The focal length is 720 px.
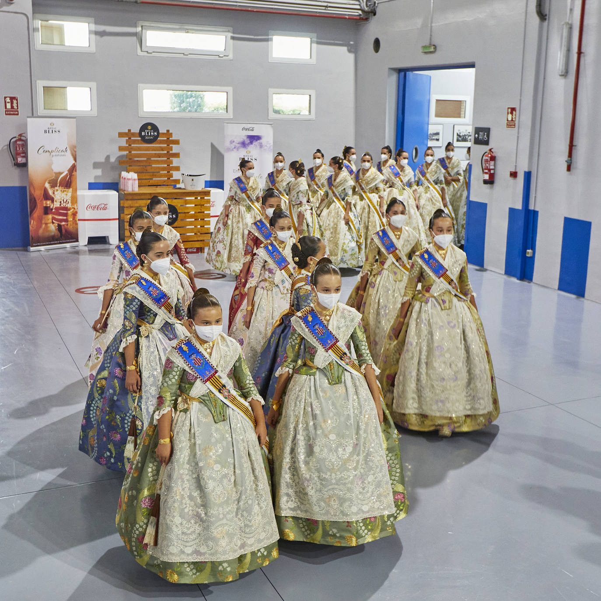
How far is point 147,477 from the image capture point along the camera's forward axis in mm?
2943

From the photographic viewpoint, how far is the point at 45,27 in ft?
35.5

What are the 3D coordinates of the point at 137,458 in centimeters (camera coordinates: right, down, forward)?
(-68, 66, 301)

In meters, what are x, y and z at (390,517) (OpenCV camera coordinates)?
(0.41, 0.99, 3.31)

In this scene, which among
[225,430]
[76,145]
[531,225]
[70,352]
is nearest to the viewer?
[225,430]

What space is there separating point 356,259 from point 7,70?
18.1 feet

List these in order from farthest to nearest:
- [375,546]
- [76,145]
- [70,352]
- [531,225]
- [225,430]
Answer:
[76,145], [531,225], [70,352], [375,546], [225,430]

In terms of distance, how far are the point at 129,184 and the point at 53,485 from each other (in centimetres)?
753

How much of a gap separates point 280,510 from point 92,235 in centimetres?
857

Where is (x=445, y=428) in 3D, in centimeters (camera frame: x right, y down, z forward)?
(91, 81, 455)

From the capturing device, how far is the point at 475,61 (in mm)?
9891

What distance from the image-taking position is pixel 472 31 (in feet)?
32.6

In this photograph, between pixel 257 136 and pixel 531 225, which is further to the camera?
pixel 257 136

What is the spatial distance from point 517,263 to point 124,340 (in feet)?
21.7

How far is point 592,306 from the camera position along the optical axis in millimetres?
7961

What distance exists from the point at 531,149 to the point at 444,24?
277 centimetres

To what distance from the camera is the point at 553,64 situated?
335 inches

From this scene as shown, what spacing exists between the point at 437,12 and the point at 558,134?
10.7ft

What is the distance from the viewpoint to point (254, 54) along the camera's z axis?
1222cm

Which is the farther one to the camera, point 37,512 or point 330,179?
point 330,179

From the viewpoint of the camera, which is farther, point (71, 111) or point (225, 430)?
point (71, 111)

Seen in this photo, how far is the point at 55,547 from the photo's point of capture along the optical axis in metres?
3.38

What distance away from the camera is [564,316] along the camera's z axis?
24.6 ft
